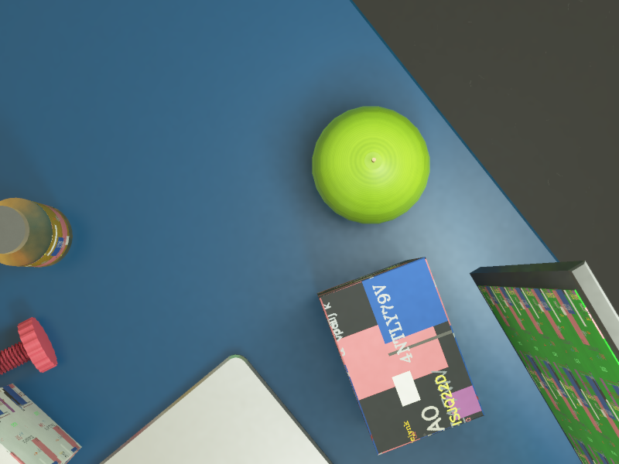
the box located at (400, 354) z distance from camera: 0.83m
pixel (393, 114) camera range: 0.95m
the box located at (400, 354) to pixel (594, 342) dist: 0.25m
